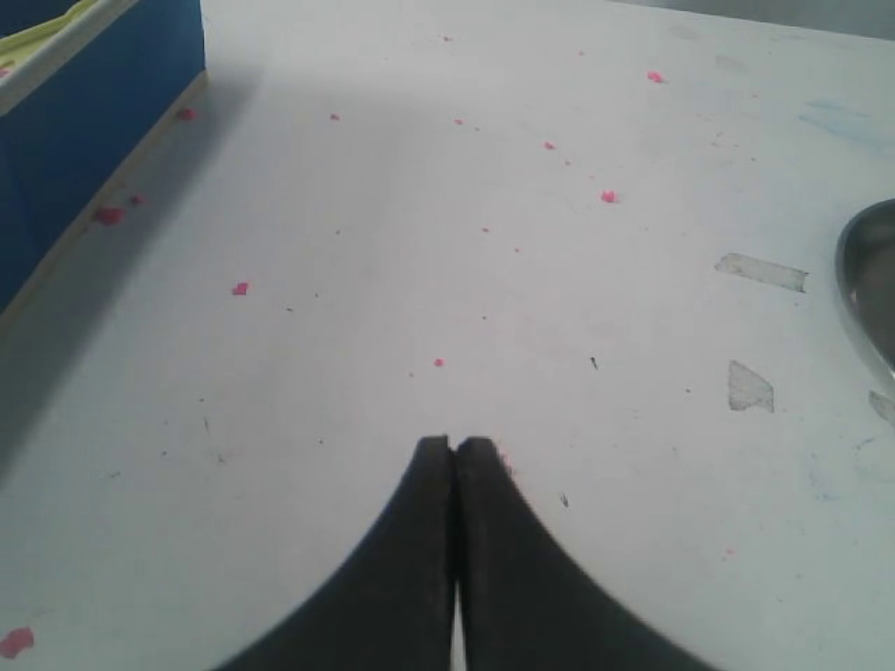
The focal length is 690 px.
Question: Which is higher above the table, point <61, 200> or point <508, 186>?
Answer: point <61, 200>

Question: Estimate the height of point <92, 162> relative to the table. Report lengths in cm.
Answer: 2.5 centimeters

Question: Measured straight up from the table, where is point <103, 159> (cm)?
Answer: 2.1 centimeters

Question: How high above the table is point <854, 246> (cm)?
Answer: 1.6 centimeters

